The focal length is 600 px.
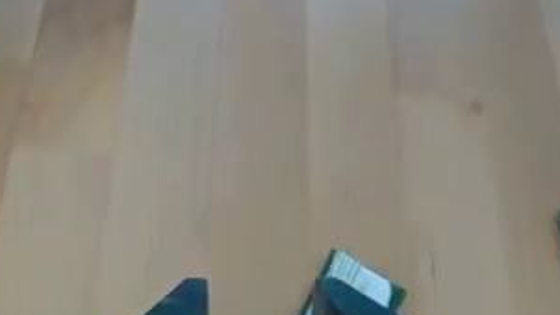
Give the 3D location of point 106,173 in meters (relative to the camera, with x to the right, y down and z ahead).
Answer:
(-0.080, 0.007, 0.269)

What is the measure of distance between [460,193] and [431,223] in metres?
0.024

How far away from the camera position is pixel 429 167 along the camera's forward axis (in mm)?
314

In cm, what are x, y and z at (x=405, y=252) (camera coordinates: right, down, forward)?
(5.6, 4.5, 28.7)

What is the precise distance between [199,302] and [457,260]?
222mm

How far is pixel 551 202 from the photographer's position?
0.320 m

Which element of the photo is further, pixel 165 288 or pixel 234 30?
pixel 234 30

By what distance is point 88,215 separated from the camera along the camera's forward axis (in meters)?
0.257

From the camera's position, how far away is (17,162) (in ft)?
0.856

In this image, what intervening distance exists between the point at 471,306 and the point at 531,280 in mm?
35

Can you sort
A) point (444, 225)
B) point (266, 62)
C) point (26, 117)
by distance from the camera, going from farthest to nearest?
point (266, 62) > point (444, 225) > point (26, 117)

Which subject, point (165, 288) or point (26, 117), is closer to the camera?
point (165, 288)

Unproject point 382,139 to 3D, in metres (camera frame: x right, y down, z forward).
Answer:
(0.050, -0.008, 0.315)

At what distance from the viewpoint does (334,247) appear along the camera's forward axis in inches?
10.96

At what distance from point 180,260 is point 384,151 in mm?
119

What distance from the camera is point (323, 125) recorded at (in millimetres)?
311

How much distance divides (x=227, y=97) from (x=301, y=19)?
0.070 meters

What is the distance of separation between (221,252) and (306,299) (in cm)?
4.2

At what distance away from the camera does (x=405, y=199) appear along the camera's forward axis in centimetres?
30.1

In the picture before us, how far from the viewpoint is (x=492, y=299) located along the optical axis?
0.285 m

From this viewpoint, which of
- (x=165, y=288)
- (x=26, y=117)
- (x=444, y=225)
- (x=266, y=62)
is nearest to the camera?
(x=165, y=288)

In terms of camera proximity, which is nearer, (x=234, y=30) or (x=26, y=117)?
(x=26, y=117)

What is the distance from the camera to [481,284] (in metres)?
0.288
